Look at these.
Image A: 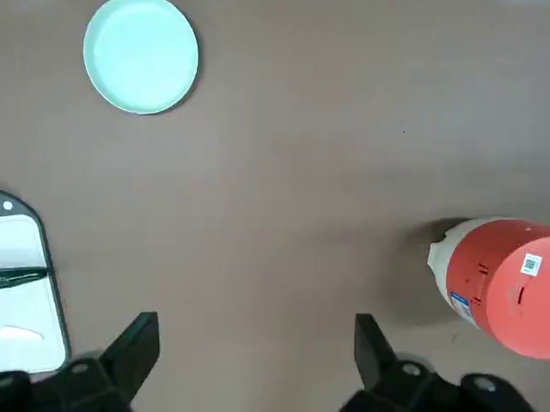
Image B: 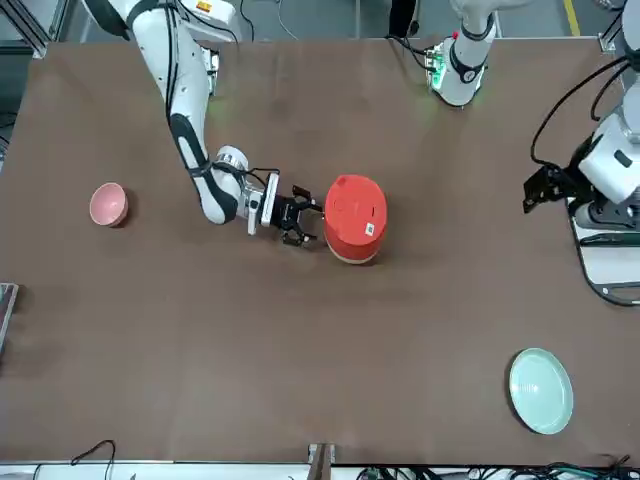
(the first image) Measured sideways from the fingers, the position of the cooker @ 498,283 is 28.6 centimetres to the right.
